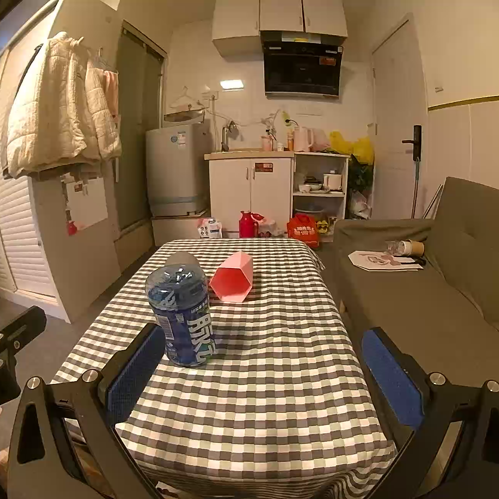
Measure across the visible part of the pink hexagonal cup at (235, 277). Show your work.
Actual span ≈ 6.3 cm
Edge pixels: (218, 266), (251, 288)
Span in the image = sqrt((251 - 218)^2 + (288 - 266)^2) = 40 px
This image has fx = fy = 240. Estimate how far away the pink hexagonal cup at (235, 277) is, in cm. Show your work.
Depth = focal length * actual span / span in the image = 240 * 6.3 / 40 = 37.8 cm
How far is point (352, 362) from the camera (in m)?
0.26
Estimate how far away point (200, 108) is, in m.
1.99
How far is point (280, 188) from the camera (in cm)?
191.0
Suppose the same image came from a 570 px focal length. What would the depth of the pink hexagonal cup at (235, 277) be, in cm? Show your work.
Depth = focal length * actual span / span in the image = 570 * 6.3 / 40 = 89.8 cm
